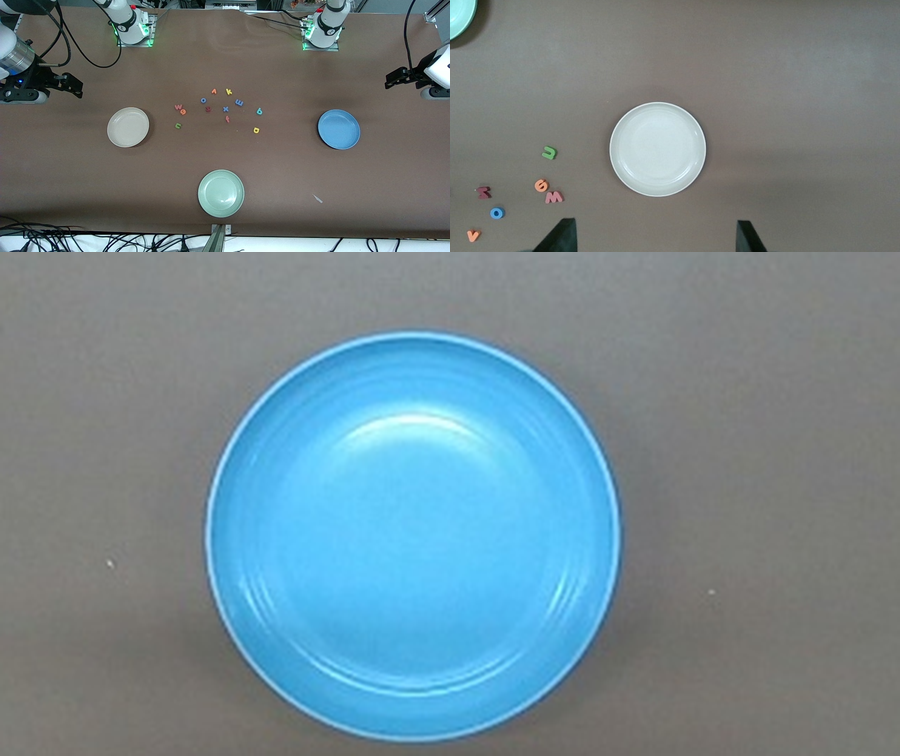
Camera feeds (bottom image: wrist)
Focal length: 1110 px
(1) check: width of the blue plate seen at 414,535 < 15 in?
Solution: Yes
